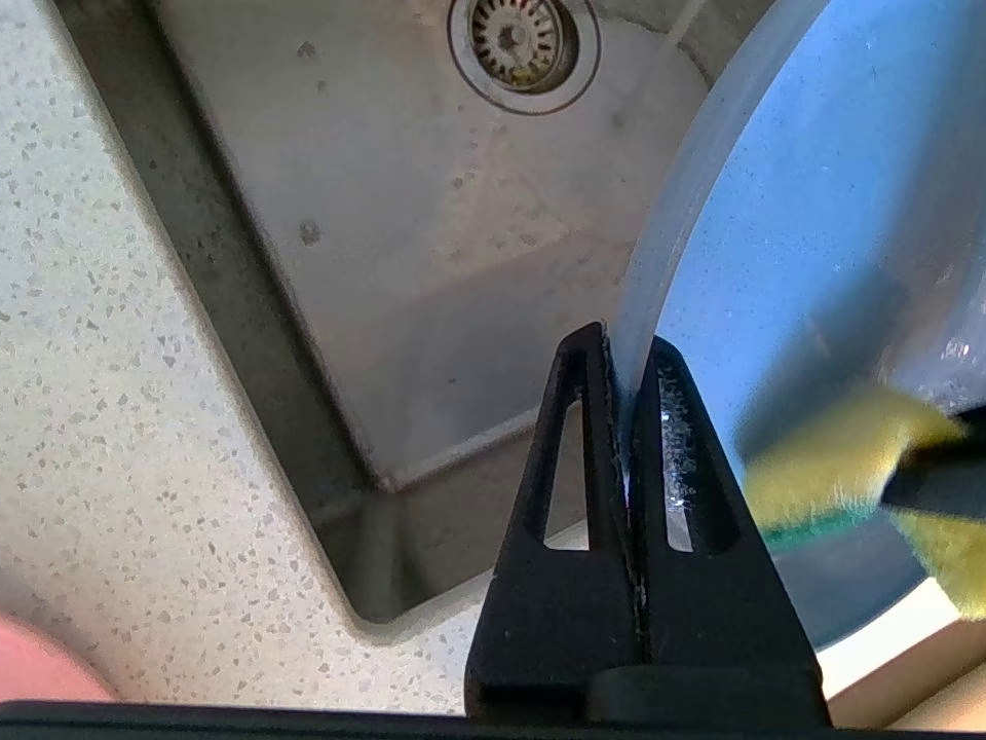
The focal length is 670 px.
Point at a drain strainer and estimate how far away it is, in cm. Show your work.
Pixel: (523, 42)
Endpoints: (453, 57), (597, 57)
Size in pixels = 597 − 453 = 144 px
True size ≈ 11.5 cm
Depth = focal length × true size / size in pixels = 670 × 11.5 / 144 = 53.5 cm
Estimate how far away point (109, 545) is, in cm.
24.5
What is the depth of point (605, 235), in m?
0.526
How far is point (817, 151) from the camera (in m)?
0.148
